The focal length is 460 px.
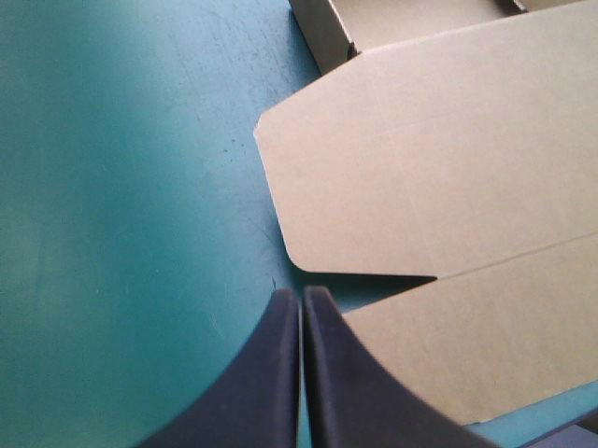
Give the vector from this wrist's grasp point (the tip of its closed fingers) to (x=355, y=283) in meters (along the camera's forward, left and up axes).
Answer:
(0.252, -0.047, -0.035)

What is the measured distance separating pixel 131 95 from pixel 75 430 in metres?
0.30

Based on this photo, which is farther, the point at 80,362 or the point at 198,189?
the point at 198,189

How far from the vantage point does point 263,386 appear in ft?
0.24

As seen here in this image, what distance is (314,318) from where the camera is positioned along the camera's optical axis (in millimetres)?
98

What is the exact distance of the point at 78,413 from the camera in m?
0.34

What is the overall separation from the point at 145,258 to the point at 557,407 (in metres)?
0.33

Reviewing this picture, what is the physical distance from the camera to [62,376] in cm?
34.7

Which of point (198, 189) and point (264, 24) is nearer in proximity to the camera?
point (198, 189)

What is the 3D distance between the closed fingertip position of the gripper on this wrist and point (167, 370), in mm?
264

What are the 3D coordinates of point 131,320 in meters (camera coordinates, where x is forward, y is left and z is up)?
(0.365, 0.129, -0.094)

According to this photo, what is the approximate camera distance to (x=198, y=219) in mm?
404

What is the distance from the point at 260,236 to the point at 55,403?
0.19 m

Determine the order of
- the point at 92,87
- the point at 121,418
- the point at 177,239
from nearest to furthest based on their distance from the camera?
the point at 121,418
the point at 177,239
the point at 92,87

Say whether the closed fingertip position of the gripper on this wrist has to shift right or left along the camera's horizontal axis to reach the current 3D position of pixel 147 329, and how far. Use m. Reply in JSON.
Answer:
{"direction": "left", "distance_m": 0.117}

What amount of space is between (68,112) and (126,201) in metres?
0.12

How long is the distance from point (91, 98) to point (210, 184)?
0.17 meters

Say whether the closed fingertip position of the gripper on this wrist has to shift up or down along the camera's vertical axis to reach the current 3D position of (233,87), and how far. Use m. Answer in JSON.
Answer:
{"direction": "up", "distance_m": 0.148}

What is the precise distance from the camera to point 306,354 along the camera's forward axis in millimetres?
100

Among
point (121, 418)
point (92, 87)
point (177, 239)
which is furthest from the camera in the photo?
point (92, 87)

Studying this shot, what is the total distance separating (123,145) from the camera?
17.46 inches

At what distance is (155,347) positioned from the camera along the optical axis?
35.5cm

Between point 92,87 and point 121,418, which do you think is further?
point 92,87

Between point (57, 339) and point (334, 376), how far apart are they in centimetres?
35.0

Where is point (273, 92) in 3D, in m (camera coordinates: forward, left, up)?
(0.469, 0.022, 0.110)

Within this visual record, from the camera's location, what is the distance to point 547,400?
1.082 feet

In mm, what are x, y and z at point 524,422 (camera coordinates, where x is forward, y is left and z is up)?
(324, -159, -154)
